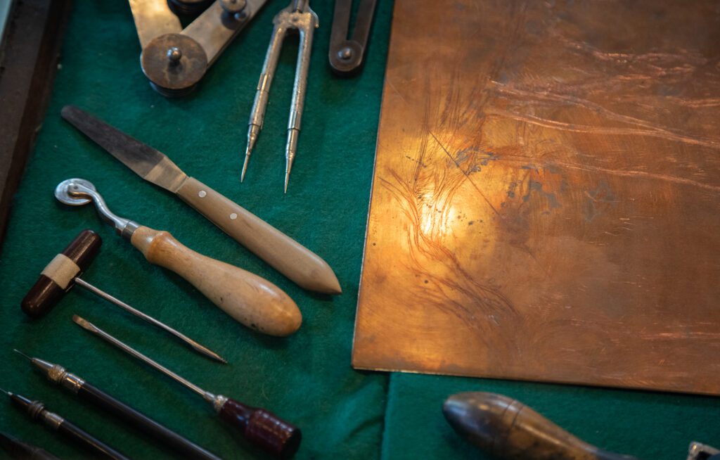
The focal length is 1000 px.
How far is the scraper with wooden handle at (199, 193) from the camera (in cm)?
57.9
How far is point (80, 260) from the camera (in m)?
0.562
